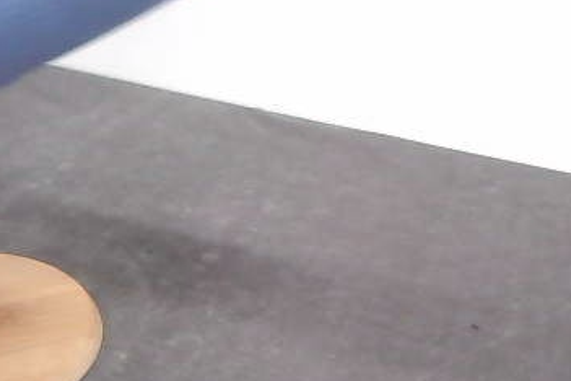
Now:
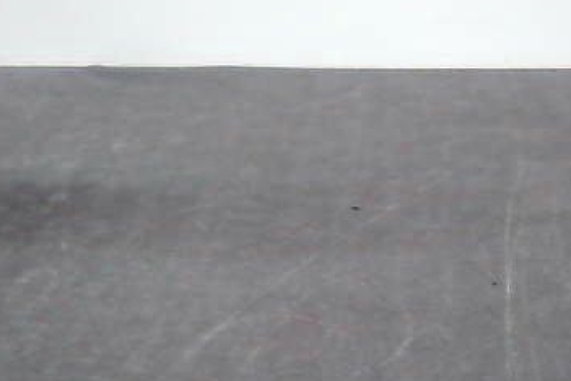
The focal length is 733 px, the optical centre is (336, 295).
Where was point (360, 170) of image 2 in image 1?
[485, 282]
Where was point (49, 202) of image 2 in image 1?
[203, 260]
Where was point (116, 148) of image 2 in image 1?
[265, 210]
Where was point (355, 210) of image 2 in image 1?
[474, 330]
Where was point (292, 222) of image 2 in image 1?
[414, 330]
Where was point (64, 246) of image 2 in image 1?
[210, 313]
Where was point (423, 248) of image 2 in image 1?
out of view
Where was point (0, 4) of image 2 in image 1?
[187, 39]
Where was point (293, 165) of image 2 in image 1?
[423, 263]
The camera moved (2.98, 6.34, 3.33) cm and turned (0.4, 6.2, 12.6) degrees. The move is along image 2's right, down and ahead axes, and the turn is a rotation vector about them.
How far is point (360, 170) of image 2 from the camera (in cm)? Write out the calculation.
Same point in image 1: (485, 282)
Lens distortion: small
With the camera's turn undone = (485, 282) rotated by (-0.4, -6.2, -12.6) degrees = (399, 264)
Shift in y = 264 - 170 = 94 px
Pixels from centre = 264 - 295 = -31 px
Depth = (focal length * move down - pixels from centre * move ahead) / shift = (733 * 6.34 - (-31) * 3.33) / 94 = (4647.22 - (-103.23)) / 94 = 4750.45 / 94 = 50.5 cm
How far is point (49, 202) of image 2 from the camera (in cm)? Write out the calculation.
Same point in image 1: (203, 260)
Lens distortion: small
With the camera's turn undone = (203, 260) rotated by (-0.4, -6.2, -12.6) degrees = (116, 304)
Shift in y = 304 - 202 = 102 px
Pixels from centre = 304 - 295 = 9 px
Depth = (focal length * move down - pixels from centre * move ahead) / shift = (733 * 6.34 - 9 * 3.33) / 102 = (4647.22 - 29.97) / 102 = 4617.25 / 102 = 45.3 cm
